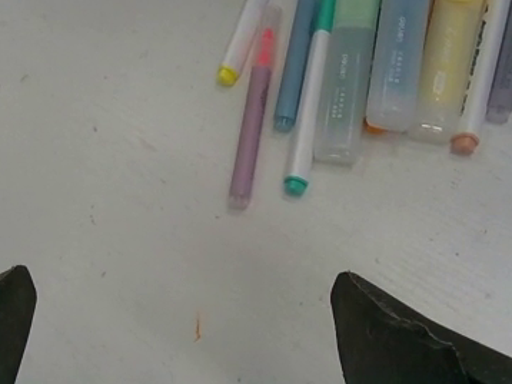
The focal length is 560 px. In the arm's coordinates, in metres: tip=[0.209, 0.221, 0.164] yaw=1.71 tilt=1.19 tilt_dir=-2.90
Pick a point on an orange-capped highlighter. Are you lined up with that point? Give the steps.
Orange-capped highlighter: at (466, 139)
Where the gripper would land if lowered straight down: (265, 337)
Error right in the image ≈ 0.105 m
Error up in the image ≈ 0.092 m
Image right, in the arm's axes = (cos(yaw), sin(yaw)) = (cos(1.71), sin(1.71)) = (-0.139, 0.990)
Image up, in the arm's axes = (-sin(yaw), cos(yaw)) = (-0.990, -0.139)
Move = error right * image right + error up * image up = 0.105 * (-0.139, 0.990) + 0.092 * (-0.990, -0.139) = (-0.106, 0.091) m
Goal = tip + move = (0.209, 0.221) + (-0.106, 0.091) = (0.103, 0.312) m
Length of the move = sqrt((-0.106)^2 + 0.091^2) = 0.140 m
Lined up (within 0.02 m)? 0.140 >= 0.02, so no
